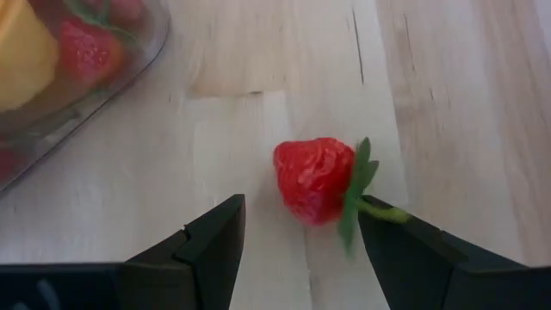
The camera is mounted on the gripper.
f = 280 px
Along the gripper frame's vertical axis, how far is the red strawberry located at (314,179) from where the gripper points?
0.015 meters up
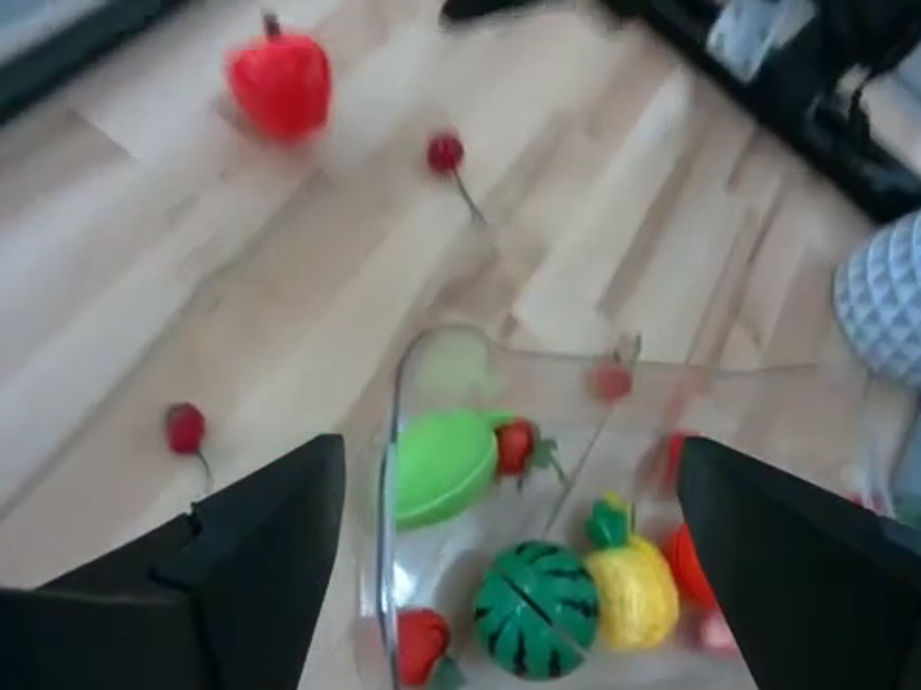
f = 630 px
Along the gripper frame's vertical axis, how far is the yellow fruit from where the gripper points?
0.164 meters down
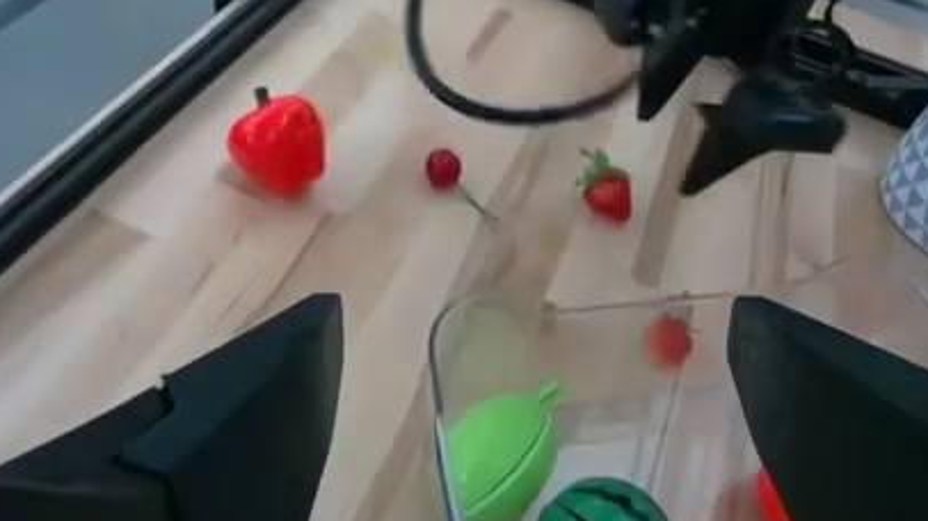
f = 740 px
Along the gripper frame's vertical axis, how far is the tupperware located at (696,348) from where the gripper points?
0.182 meters down
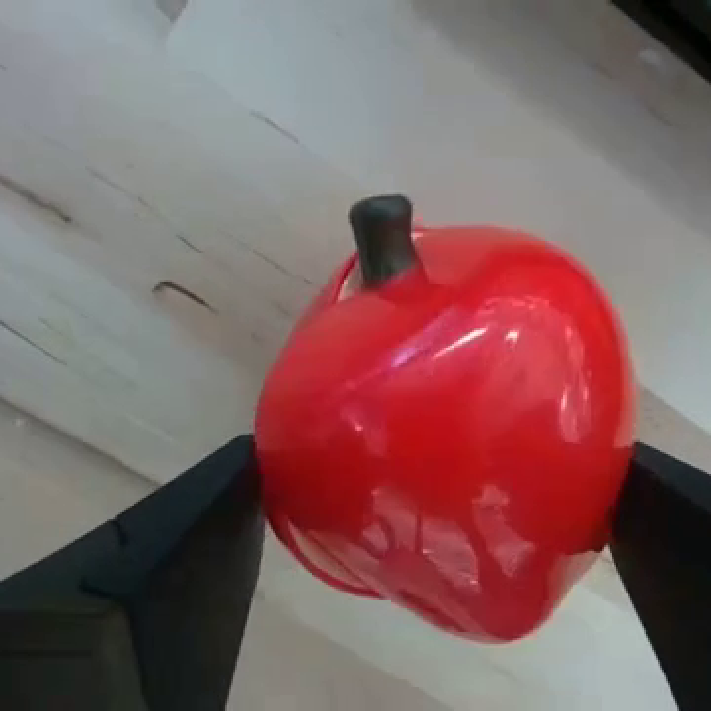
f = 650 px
Along the gripper frame's vertical axis, how far is the red apple from where the gripper points?
0.015 meters up
